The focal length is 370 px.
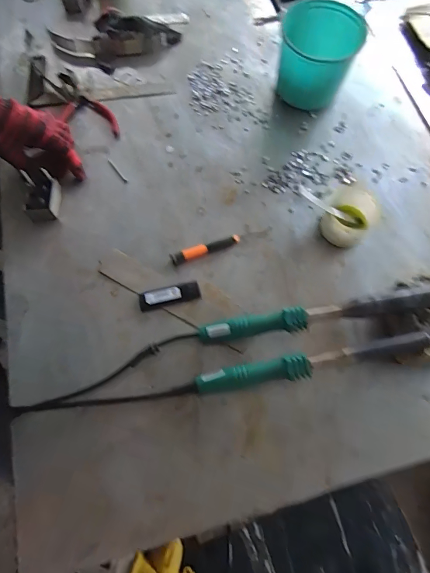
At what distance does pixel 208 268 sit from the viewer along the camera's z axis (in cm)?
49.3

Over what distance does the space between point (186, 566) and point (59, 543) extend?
0.208 meters

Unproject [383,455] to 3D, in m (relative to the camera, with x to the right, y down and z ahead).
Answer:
(0.181, 0.179, 0.424)

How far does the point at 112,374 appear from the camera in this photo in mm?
438

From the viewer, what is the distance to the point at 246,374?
1.398ft

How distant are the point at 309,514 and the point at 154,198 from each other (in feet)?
1.654

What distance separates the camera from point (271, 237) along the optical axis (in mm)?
513

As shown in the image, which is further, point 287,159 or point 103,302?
point 287,159

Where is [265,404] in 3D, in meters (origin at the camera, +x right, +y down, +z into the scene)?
(0.057, 0.134, 0.443)

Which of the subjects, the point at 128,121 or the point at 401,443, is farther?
the point at 128,121

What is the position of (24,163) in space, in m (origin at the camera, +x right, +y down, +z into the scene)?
(-0.267, -0.172, 0.489)

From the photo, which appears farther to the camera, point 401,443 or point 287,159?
point 287,159

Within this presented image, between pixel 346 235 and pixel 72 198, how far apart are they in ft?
1.285

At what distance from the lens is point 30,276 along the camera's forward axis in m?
0.480

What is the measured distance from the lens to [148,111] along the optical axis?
0.582 metres

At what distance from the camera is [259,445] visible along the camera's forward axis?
1.417 feet

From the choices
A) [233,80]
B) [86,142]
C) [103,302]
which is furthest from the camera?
[233,80]

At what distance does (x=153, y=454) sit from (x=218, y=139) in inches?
17.81

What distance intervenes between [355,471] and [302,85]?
0.518 m

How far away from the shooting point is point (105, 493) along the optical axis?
41.1 cm

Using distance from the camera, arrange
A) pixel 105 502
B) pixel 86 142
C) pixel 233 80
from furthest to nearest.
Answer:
pixel 233 80 > pixel 86 142 > pixel 105 502

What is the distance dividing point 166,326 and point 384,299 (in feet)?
0.836

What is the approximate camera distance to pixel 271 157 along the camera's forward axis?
55.8 centimetres
